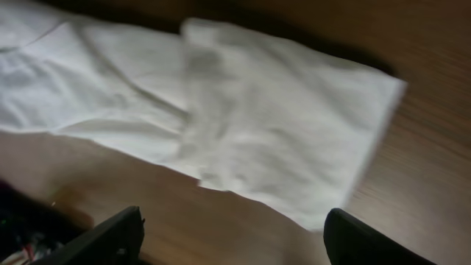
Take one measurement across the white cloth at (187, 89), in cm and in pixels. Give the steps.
Physical size ≈ 17.0 cm
Edge pixels: (163, 164), (209, 21)
Apparent size = √((209 − 163)² + (164 − 21)²) = 150 px
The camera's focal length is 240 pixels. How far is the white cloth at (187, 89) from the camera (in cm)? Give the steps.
Depth = focal length × physical size ÷ apparent size = 240 × 17.0 ÷ 150 = 27.2 cm
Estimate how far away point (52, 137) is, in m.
0.322
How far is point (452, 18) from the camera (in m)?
0.187
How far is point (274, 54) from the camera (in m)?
0.225
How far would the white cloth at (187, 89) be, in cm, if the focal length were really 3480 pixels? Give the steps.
Depth = focal length × physical size ÷ apparent size = 3480 × 17.0 ÷ 150 = 394.4 cm
